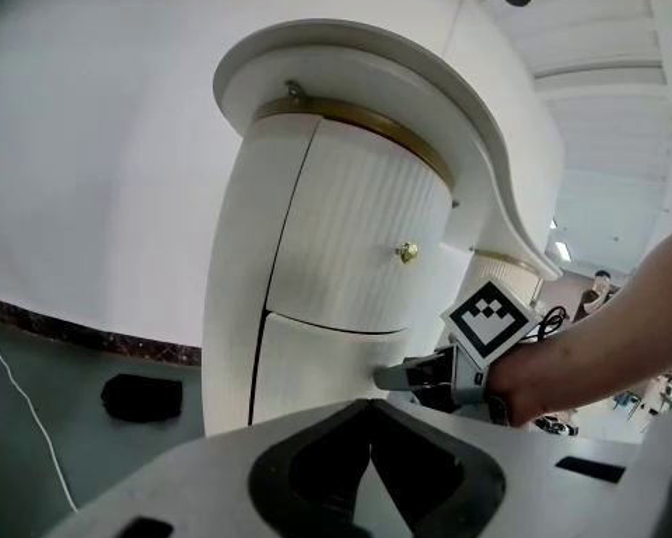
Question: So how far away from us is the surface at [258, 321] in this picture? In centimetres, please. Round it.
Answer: About 25 cm

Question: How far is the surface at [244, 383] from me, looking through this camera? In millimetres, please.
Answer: About 263 mm

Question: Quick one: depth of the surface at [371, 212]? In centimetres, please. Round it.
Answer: About 22 cm

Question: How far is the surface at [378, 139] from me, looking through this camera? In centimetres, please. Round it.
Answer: About 21 cm

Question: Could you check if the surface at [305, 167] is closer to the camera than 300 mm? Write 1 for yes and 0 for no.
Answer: 1

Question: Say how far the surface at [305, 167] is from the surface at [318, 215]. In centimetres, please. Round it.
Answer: About 5 cm

